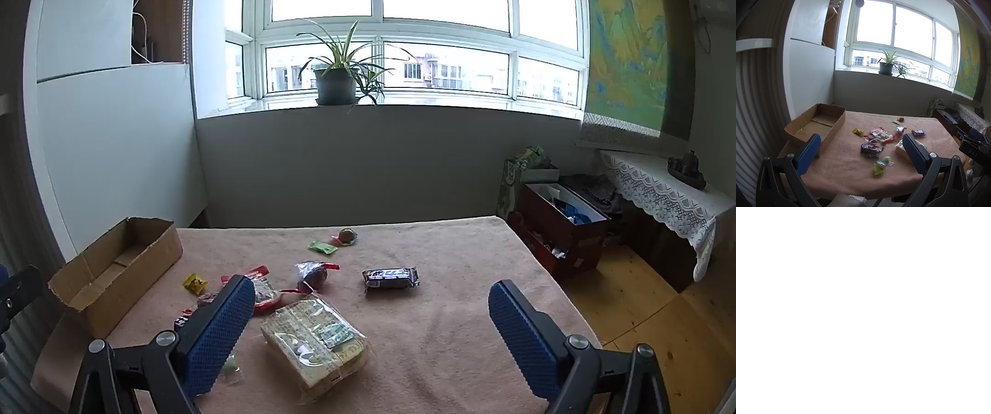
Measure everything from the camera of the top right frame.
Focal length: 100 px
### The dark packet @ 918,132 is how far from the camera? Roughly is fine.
About 40 centimeters.

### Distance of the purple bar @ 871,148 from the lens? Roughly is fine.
About 30 centimeters.

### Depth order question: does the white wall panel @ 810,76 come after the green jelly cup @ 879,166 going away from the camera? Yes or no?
Yes.

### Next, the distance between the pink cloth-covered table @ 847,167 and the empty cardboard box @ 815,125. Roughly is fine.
About 24 centimeters.

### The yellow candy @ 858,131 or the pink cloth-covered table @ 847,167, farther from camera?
The yellow candy.

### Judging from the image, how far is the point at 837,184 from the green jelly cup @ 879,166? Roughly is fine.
About 13 centimeters.

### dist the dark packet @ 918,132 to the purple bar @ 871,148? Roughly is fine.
About 26 centimeters.

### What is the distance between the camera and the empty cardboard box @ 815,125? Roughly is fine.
About 40 centimeters.

